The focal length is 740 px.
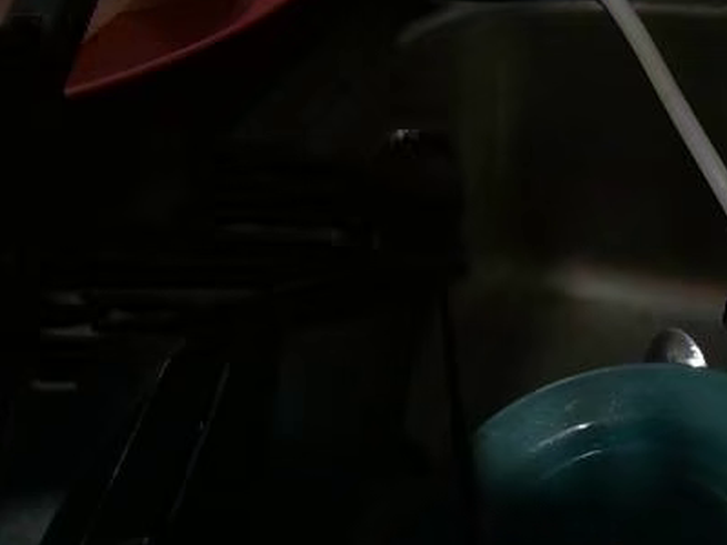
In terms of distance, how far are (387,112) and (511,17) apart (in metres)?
0.086

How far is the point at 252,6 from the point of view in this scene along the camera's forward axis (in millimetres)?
282

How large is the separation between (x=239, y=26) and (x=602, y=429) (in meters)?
0.217

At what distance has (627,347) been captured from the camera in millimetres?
392

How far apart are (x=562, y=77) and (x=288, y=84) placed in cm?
15.6

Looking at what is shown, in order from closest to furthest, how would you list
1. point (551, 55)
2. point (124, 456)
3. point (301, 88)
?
point (124, 456), point (301, 88), point (551, 55)

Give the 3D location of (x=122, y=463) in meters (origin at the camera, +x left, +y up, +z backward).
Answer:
(0.023, -0.018, -0.075)

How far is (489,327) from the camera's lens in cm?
41.4

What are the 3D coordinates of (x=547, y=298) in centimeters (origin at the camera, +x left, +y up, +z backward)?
(-10.7, -1.5, -42.1)

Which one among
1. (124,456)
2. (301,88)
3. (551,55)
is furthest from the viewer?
(551,55)

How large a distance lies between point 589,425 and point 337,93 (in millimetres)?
176

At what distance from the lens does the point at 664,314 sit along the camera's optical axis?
39.9 cm

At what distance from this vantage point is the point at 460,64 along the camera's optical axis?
0.356 meters

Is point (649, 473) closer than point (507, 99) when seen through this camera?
Yes

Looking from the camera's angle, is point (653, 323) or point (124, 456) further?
point (653, 323)

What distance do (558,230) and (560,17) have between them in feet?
0.397

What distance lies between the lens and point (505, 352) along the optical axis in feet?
1.318

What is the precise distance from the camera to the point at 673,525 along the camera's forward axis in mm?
285

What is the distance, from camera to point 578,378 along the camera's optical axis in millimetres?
319

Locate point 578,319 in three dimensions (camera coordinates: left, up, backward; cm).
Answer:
(-12.1, -2.7, -40.9)

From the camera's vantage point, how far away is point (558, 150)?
380mm

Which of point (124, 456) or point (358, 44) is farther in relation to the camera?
point (358, 44)

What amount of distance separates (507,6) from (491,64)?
0.030m
